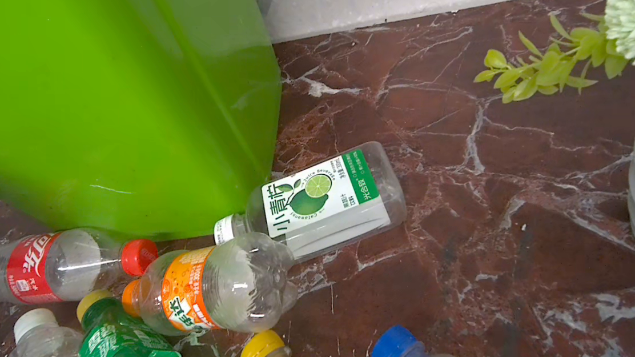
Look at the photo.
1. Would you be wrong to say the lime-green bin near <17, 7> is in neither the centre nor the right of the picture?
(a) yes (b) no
b
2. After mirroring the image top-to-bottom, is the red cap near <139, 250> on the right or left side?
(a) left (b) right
a
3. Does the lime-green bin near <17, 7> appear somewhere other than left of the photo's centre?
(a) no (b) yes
a
